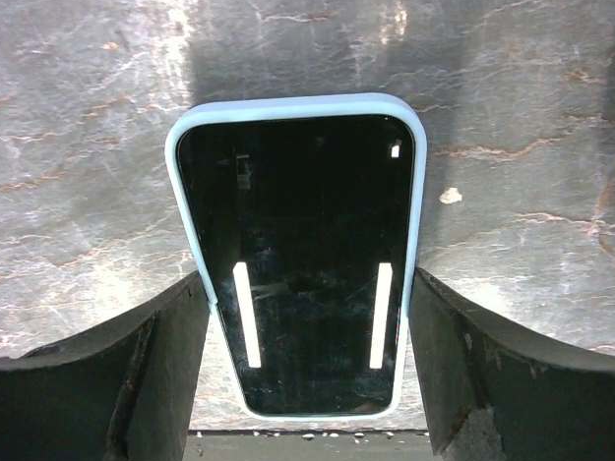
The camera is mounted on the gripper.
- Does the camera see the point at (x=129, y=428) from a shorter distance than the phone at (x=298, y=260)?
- yes
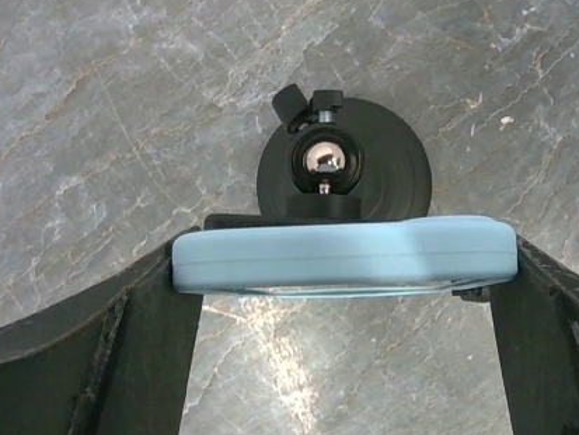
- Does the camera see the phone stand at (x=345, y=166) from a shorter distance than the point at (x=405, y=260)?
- no
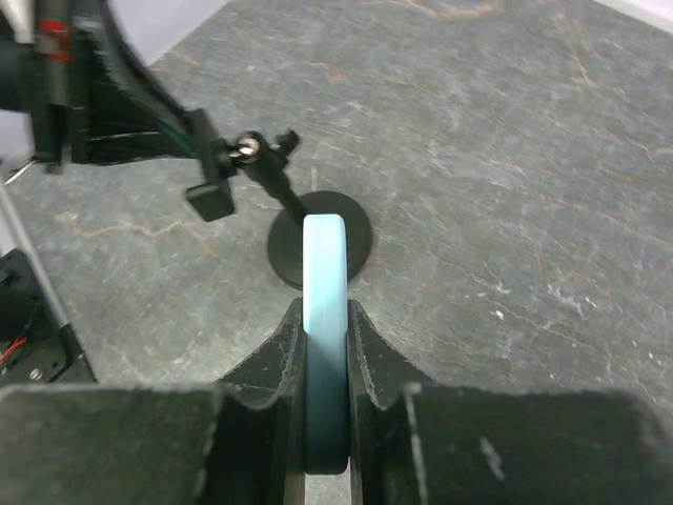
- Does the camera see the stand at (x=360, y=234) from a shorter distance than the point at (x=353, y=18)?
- yes
